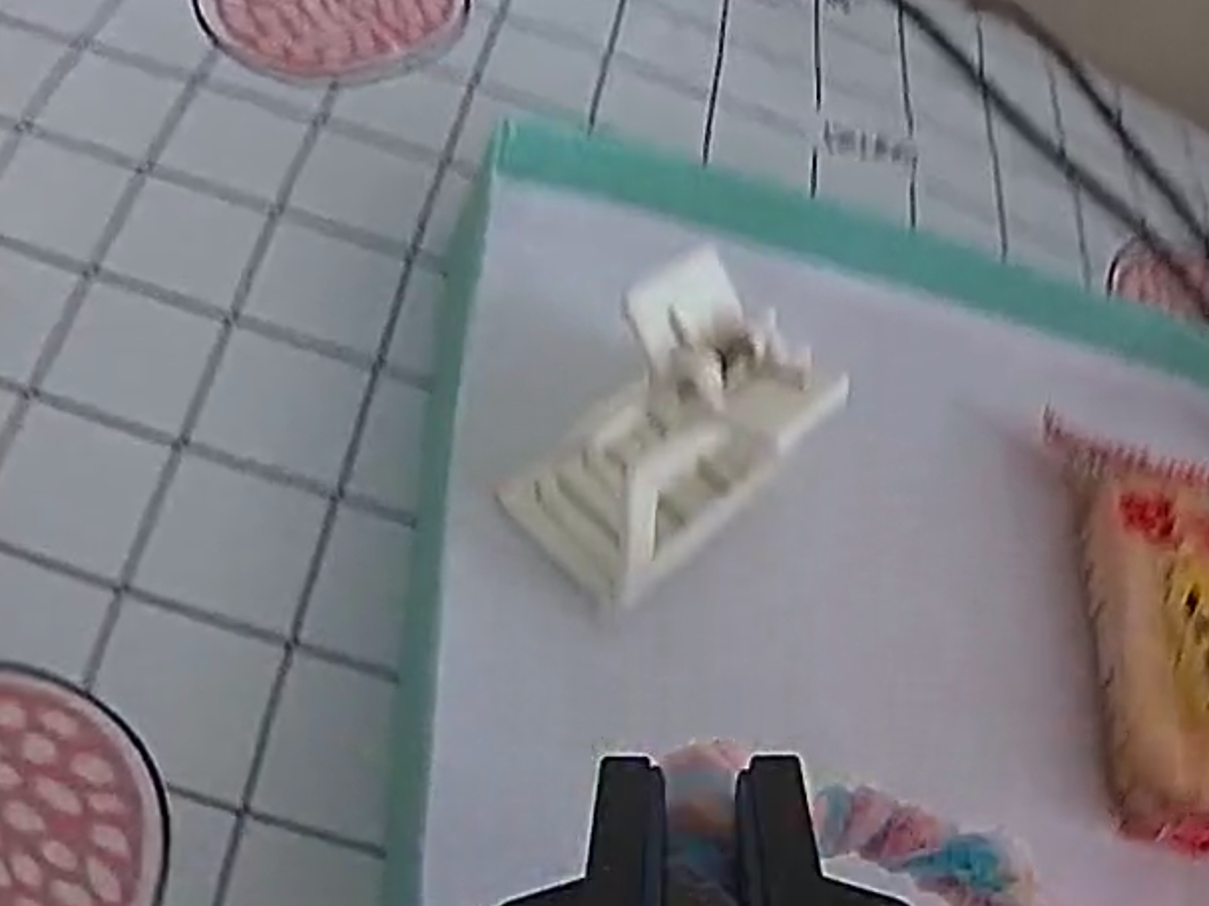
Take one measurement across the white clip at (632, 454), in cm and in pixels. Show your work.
Actual span ≈ 5.6 cm
Edges: (540, 550), (767, 316)
Apparent span = √((767 − 540)² + (550 − 316)²) = 326 px
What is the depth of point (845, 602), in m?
0.231
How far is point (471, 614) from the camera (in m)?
0.199
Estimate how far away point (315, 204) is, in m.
0.235
